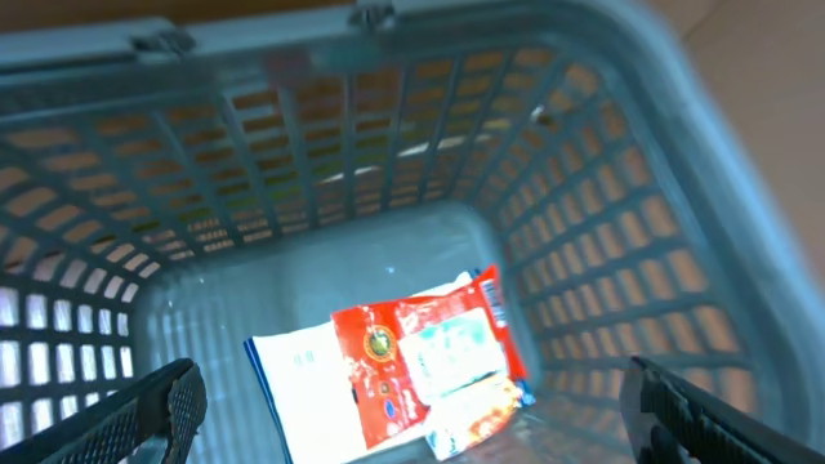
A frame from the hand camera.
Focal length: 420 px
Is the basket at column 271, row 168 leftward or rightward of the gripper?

Confirmed: left.

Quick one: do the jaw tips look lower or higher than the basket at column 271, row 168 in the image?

In the image, the jaw tips appear lower than the basket at column 271, row 168.

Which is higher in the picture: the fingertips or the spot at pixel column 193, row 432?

The fingertips are higher in the picture.

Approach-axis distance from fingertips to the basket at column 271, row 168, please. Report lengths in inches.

Roughly 8.6 in ahead of the tips.

